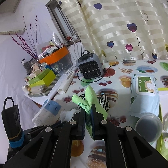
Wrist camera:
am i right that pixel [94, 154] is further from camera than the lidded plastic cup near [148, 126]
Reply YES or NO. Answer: YES
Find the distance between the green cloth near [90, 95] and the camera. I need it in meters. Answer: 0.126 metres
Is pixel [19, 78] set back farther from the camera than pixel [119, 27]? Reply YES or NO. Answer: YES
